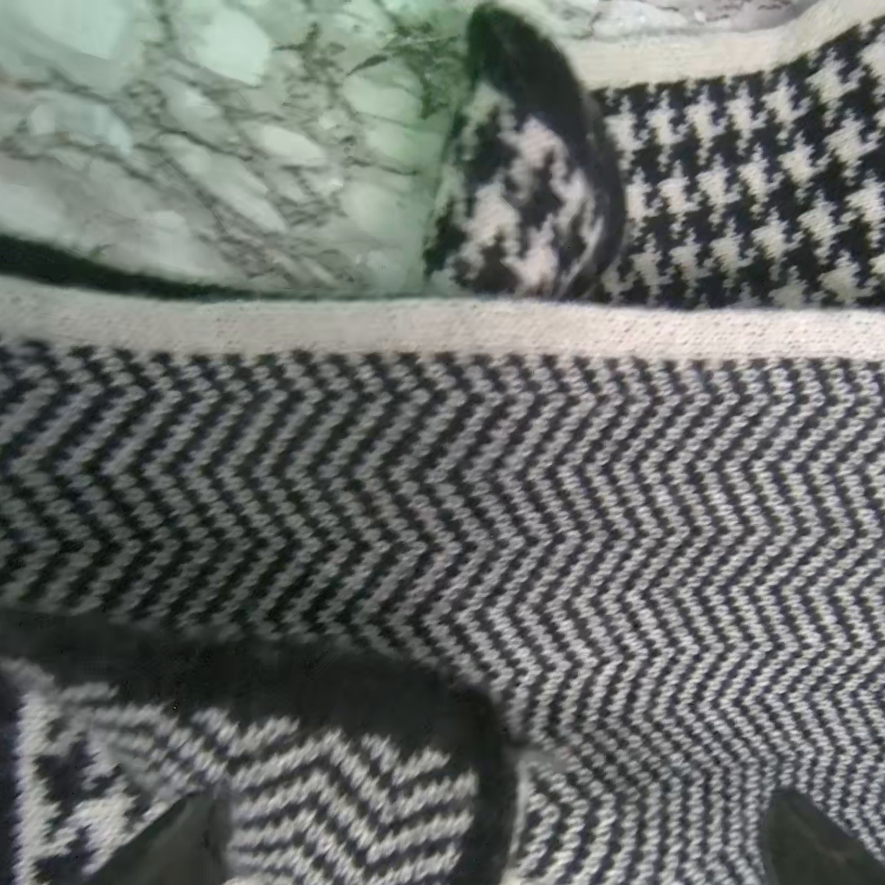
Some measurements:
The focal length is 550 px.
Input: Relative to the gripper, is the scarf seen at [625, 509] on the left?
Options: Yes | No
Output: No
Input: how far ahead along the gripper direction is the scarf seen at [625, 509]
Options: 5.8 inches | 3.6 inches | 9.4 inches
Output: 3.6 inches
